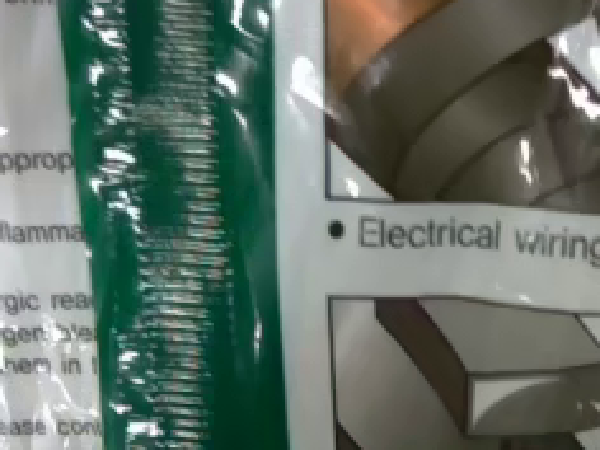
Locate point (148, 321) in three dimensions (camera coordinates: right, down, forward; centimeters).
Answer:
(-1.5, 1.0, 8.9)

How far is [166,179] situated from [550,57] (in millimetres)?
39

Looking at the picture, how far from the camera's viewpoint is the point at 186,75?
0.08 meters

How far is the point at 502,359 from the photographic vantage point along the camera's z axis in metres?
0.08

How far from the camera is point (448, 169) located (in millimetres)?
77

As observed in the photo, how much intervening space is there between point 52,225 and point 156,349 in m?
0.02

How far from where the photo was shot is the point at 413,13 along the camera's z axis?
3.02 inches

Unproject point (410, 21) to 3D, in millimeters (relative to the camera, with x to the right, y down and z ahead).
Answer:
(10, -18, 77)

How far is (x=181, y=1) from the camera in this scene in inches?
3.26

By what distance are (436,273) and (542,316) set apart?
11 millimetres

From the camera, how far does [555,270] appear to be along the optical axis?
0.08 meters

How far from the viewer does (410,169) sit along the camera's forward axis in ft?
0.26

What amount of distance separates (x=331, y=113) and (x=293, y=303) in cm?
1.9

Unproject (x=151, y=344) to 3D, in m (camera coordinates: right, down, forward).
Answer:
(-0.015, 0.012, 0.089)

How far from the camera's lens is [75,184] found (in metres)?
0.09

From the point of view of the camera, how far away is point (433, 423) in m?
0.08
